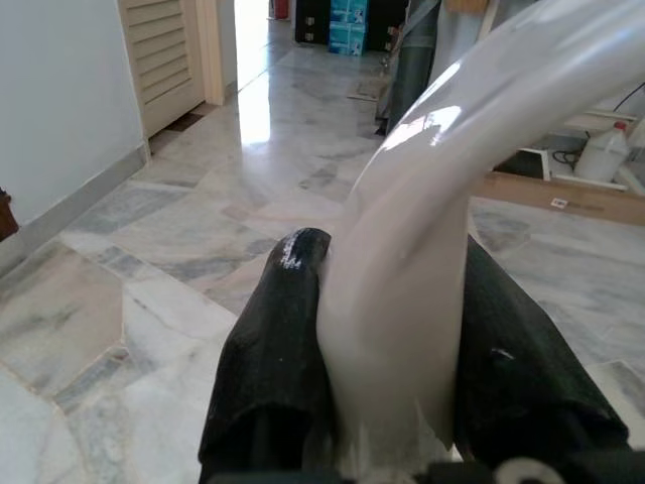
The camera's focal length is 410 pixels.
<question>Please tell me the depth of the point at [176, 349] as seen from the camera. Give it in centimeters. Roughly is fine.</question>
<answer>I'd estimate 89 centimeters.</answer>
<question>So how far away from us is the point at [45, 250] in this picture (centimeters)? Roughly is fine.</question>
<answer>111 centimeters from the camera.</answer>
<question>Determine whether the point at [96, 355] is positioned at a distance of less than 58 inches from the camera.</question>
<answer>yes</answer>
